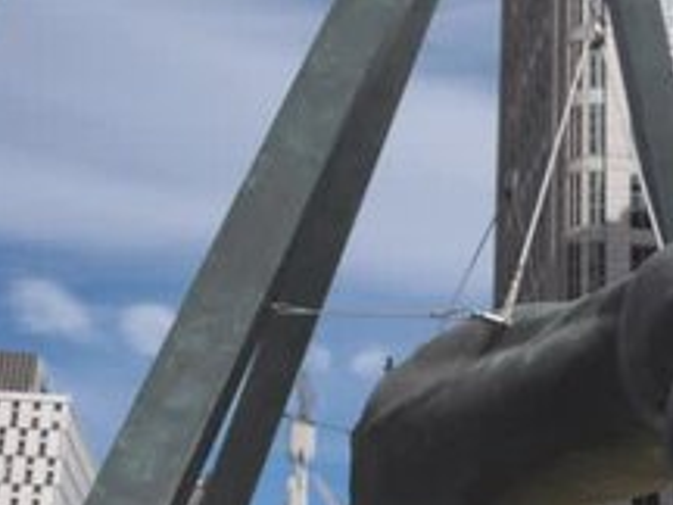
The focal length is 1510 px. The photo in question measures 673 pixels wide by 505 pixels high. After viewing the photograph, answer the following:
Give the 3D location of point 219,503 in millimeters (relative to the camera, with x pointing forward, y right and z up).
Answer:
(7097, -537, -1168)

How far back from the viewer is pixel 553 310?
4.50 metres

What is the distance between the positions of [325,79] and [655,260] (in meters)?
3.61

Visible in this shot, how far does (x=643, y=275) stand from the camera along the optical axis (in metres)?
3.54

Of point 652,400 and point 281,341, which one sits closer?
point 652,400

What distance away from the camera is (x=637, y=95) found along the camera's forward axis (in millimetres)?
9068

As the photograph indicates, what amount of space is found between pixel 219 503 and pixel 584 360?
355cm

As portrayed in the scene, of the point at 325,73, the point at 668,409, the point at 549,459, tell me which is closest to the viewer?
the point at 668,409

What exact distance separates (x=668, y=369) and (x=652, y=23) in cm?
625

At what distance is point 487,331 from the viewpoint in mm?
4780

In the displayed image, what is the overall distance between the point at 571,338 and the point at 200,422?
2396 millimetres

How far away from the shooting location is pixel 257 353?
7150mm

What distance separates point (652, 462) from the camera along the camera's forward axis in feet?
12.8

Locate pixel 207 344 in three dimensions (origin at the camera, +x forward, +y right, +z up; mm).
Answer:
(6196, -515, -373)

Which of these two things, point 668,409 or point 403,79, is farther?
point 403,79

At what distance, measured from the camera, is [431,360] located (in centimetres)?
491

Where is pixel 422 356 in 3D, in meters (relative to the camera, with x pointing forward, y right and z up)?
(4.97, 0.28, -0.34)

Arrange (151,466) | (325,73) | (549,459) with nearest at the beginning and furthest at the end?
(549,459)
(151,466)
(325,73)

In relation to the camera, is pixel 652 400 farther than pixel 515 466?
No

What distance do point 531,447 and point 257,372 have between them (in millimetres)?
3292

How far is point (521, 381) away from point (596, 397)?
326 mm

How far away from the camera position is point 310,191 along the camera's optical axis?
6.65m

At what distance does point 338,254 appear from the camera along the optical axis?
7.71m
